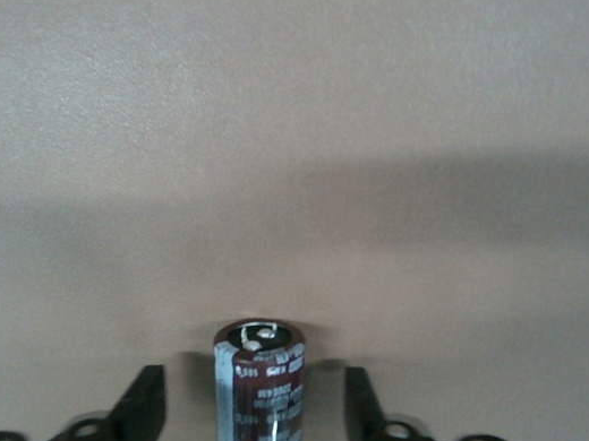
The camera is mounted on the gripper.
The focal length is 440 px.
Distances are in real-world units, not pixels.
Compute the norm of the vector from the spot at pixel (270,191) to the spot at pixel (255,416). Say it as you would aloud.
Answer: Seven centimetres.
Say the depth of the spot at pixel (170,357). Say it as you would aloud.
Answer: Sixteen centimetres.
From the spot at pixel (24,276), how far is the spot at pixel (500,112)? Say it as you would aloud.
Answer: Seventeen centimetres.
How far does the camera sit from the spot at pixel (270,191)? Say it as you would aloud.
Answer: Fifteen centimetres.
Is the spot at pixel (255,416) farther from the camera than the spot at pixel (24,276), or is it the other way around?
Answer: The spot at pixel (24,276).
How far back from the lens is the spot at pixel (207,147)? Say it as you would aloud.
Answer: Fifteen centimetres.
